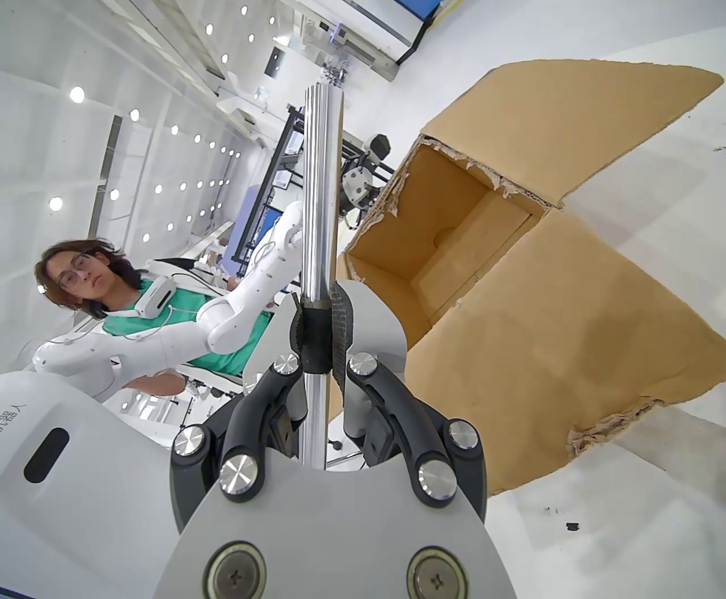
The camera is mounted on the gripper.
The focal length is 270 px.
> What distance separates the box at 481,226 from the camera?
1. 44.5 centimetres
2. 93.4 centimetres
1
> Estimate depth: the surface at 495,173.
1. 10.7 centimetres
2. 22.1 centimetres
2
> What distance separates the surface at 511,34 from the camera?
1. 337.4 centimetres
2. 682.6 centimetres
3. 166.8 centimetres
3
